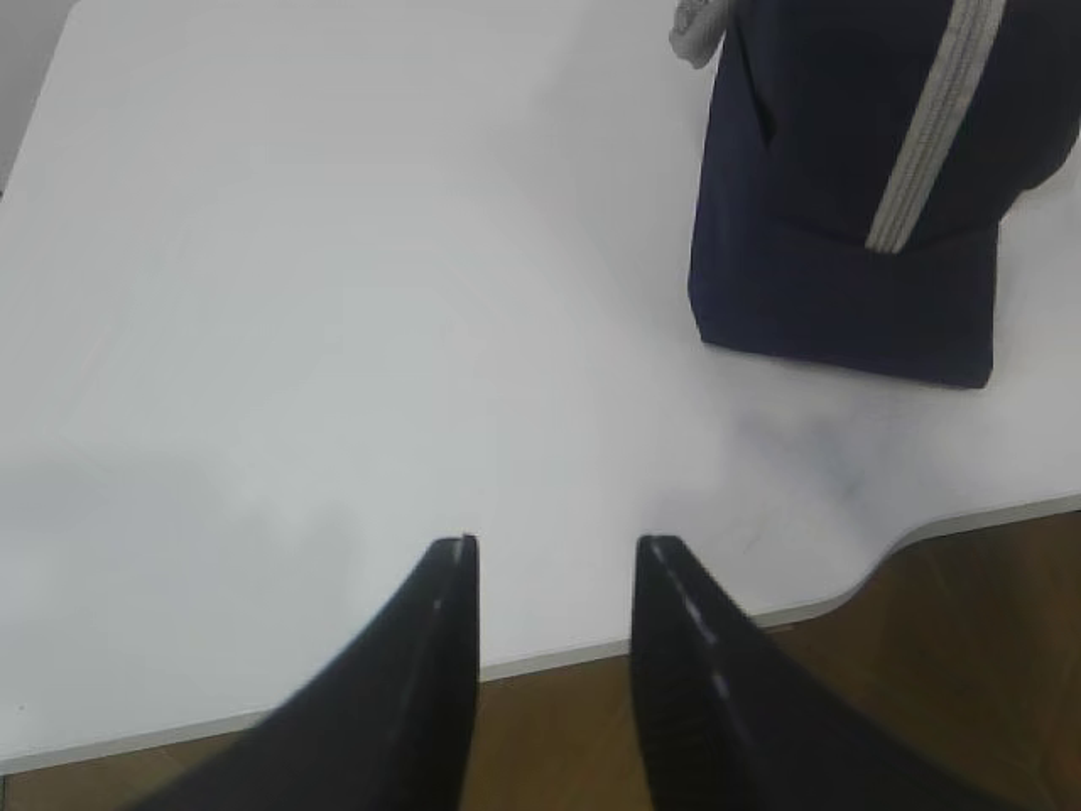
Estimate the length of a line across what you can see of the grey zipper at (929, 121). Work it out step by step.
Actual size ≈ 1.5 cm
Edges: (915, 116), (956, 132)
Apparent size = √((956 − 915)² + (132 − 116)²) = 44 px
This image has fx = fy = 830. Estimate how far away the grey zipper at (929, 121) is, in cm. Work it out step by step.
Depth = focal length × actual size ÷ apparent size = 830 × 1.5 ÷ 44 = 28.3 cm
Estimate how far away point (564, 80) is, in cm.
57.7
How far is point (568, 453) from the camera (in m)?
0.398
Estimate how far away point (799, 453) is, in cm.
38.8
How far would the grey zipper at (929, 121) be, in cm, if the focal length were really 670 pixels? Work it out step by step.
Depth = focal length × actual size ÷ apparent size = 670 × 1.5 ÷ 44 = 22.8 cm
